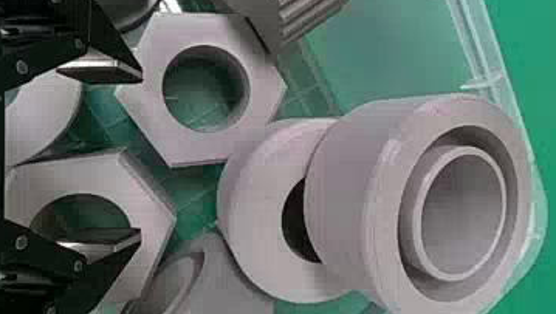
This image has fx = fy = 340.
**what depth is point (240, 99) at
Answer in cm. No need to be exact.**
23 cm

**What depth would a depth sensor at the camera report for point (116, 209)? Answer in cm. No need to be exact.**
24 cm

**Along the viewing direction, how far away is point (406, 132)? Answer in cm. No need to be exact.**
12 cm

